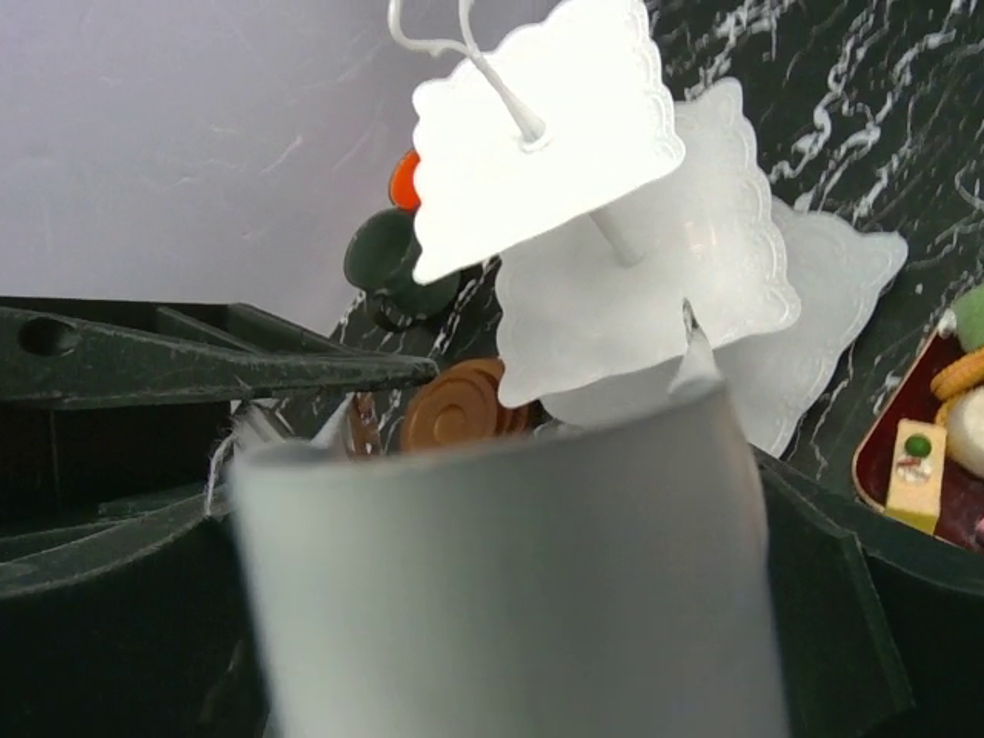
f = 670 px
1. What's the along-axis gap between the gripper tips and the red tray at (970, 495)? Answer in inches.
Around 4.7 inches forward.
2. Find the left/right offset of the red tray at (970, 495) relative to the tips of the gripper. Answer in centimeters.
From here, 26.0 centimeters to the right.
